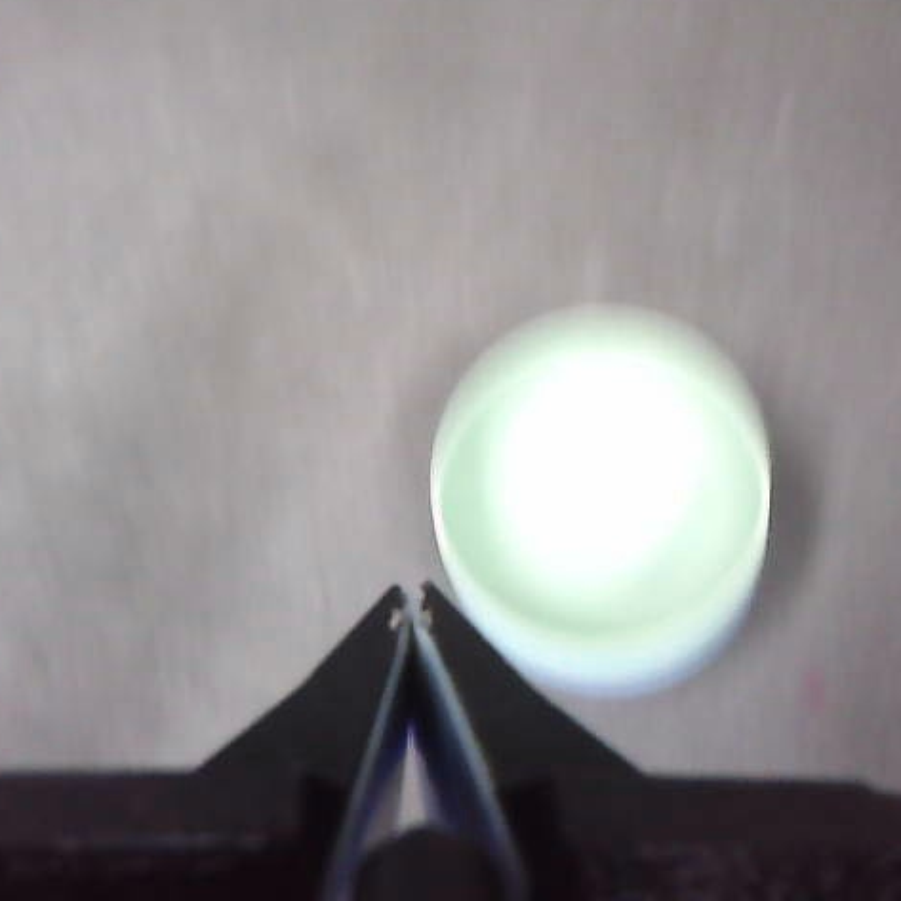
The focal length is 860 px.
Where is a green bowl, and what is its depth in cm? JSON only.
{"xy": [602, 461], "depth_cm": 42.6}
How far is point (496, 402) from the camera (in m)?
0.426
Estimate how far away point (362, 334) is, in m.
0.537
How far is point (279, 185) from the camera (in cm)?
62.4
